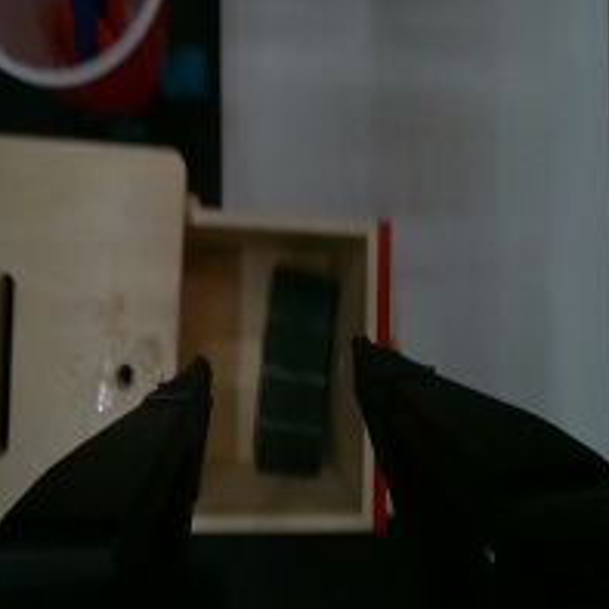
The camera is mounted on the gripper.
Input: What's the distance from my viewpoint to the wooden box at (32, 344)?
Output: 8.6 inches
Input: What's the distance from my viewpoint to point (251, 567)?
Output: 13.5 inches
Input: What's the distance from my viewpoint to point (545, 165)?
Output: 15.5 inches
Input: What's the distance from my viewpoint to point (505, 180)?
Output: 15.2 inches
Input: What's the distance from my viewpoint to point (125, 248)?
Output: 9.0 inches
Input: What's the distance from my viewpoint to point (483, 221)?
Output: 15.0 inches
